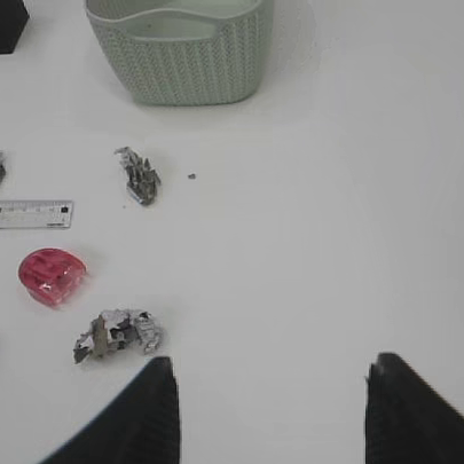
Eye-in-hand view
The scraps located at (x=118, y=332) has a depth from the camera of 352 millimeters.
Taken left-right from the claw, the scraps located at (x=118, y=332) is located 91 millimeters left.
